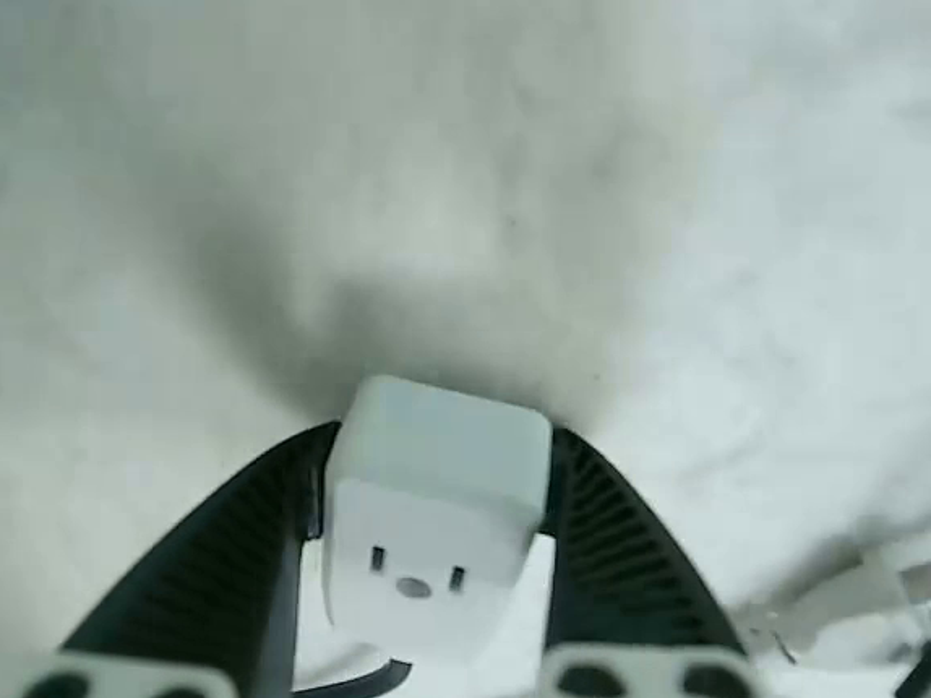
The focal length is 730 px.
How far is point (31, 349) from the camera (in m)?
0.129
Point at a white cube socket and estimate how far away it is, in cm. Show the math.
Pixel: (437, 512)
Opposite edges: (323, 500), (529, 550)
Apparent size = sqrt((529 - 323)^2 + (550 - 500)^2) = 212 px
Actual size ≈ 3.2 cm
Depth = focal length * actual size / apparent size = 730 * 3.2 / 212 = 11.0 cm
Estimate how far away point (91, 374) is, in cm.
13.1
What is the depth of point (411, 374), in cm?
12.0
